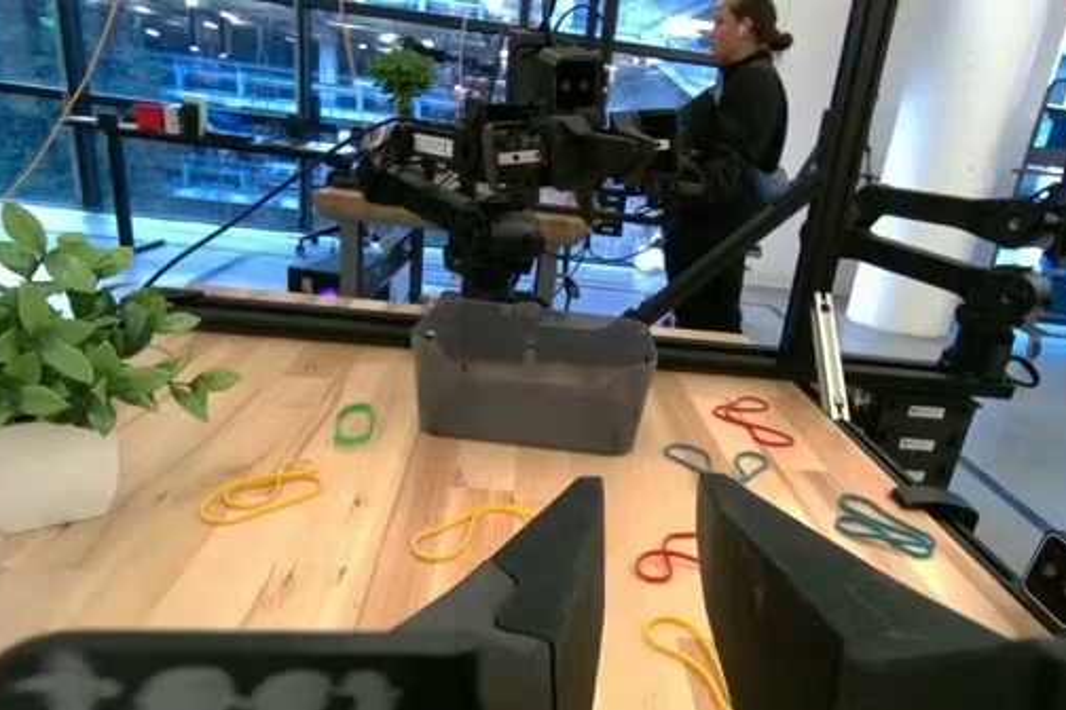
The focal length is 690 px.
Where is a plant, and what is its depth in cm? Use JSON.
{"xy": [28, 366], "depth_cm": 32.2}
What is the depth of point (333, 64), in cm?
414.4
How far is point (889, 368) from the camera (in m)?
0.834
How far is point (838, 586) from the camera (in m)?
0.069
